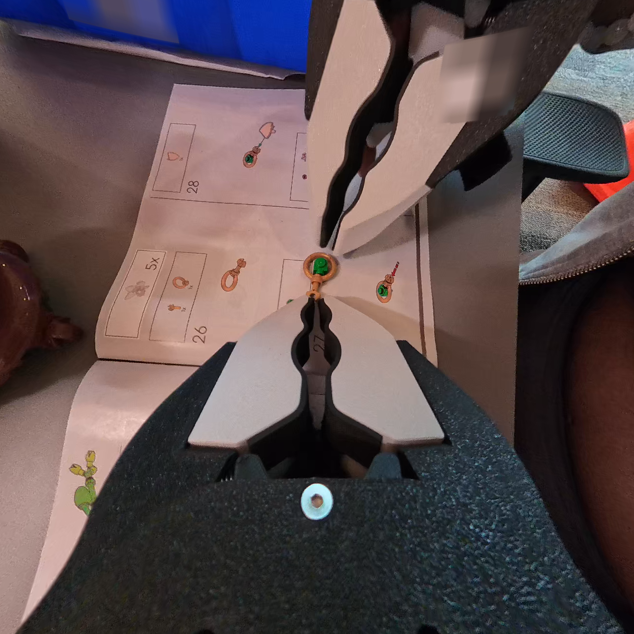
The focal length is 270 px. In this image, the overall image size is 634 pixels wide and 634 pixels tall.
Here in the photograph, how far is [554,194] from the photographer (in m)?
1.037

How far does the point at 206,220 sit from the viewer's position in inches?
6.40

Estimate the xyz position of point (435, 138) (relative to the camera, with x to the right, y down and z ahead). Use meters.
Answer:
(0.045, -0.067, 0.101)

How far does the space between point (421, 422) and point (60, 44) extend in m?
0.341

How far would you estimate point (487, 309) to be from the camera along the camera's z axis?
0.151 metres

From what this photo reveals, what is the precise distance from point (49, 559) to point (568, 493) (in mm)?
274

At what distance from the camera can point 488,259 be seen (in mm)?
160

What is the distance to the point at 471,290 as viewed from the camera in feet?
0.506

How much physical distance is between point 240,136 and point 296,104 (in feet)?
0.156

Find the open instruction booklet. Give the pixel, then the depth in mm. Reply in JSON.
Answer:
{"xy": [219, 226], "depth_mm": 162}

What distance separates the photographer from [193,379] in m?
0.081

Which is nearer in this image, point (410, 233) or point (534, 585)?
point (534, 585)

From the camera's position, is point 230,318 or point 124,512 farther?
point 230,318

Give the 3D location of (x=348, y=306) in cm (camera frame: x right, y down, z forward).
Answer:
(1.4, -0.4, 11.5)

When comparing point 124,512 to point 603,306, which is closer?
point 124,512

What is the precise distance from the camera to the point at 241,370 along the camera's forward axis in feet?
0.276

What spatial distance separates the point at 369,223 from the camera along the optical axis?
0.125 m

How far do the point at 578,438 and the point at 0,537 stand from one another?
0.299 meters

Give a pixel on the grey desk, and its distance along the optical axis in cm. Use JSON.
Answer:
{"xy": [68, 154], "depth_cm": 17.2}
